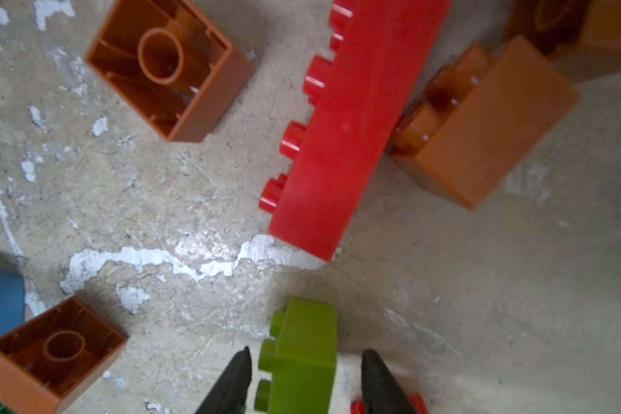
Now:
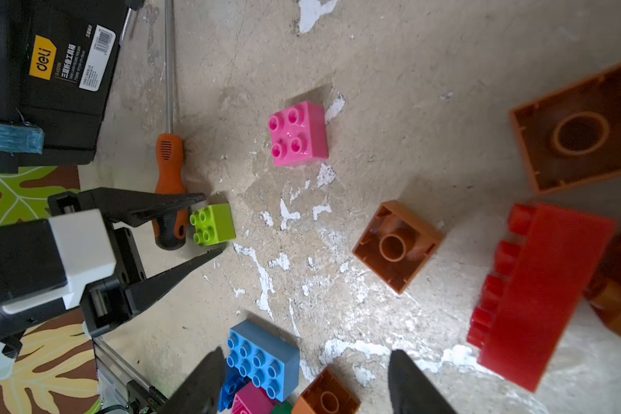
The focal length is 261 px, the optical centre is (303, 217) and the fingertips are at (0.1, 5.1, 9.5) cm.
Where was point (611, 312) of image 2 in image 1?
[418, 145]
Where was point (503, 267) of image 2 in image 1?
[312, 92]
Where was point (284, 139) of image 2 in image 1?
out of view
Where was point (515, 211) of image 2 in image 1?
[337, 1]
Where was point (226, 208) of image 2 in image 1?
out of view
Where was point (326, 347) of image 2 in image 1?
[72, 265]
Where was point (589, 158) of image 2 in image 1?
out of view
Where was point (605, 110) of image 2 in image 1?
out of view
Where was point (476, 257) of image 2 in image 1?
[291, 109]
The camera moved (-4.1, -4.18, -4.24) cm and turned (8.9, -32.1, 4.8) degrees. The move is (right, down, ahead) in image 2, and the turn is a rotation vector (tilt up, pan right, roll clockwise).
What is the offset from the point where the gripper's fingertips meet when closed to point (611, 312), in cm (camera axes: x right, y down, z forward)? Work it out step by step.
Match in image 1: (418, 145)
Lens distortion: small
Without the rotation = (418, 145) rotated by (-8.9, 32.1, -4.8) degrees = (662, 136)
Parallax in y = 136 − 312 = -176 px
Pixels from centre = 136 − 217 = -81 px
Depth = (focal length × move down − pixels from centre × move ahead) ÷ parallax = (261 × (-4.18) − (-81) × (-4.24)) ÷ (-176) = (-1090.98 − 343.44) ÷ (-176) = -1434.42 ÷ (-176) = 8.2 cm
Right of the camera ≈ 9.7 cm
Down from the camera ≈ 2.8 cm
From the fingertips = (right, down, depth) − fingertips = (9.7, 2.8, 8.2) − (0.1, 5.1, 9.5) = (9.6, -2.3, -1.3) cm
Would the fingertips close on that exact spot? no
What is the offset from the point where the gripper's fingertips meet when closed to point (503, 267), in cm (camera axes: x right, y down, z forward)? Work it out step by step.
Match in image 1: (312, 92)
Lens distortion: small
Without the rotation = (312, 92) rotated by (-8.9, 32.1, -4.8) degrees = (462, 115)
Parallax in y = 115 − 267 = -152 px
Pixels from centre = 115 − 217 = -102 px
Depth = (focal length × move down − pixels from centre × move ahead) ÷ parallax = (261 × (-4.18) − (-102) × (-4.24)) ÷ (-152) = (-1090.98 − 432.48) ÷ (-152) = -1523.46 ÷ (-152) = 10.0 cm
Right of the camera = (x − centre x) × depth ÷ focal length = (503 − 303) × 10.0 ÷ 261 = 7.7 cm
Down from the camera = (y − centre y) × depth ÷ focal length = (267 − 217) × 10.0 ÷ 261 = 1.9 cm
From the fingertips = (right, down, depth) − fingertips = (7.7, 1.9, 10.0) − (0.1, 5.1, 9.5) = (7.6, -3.2, 0.5) cm
Would the fingertips close on that exact spot? no
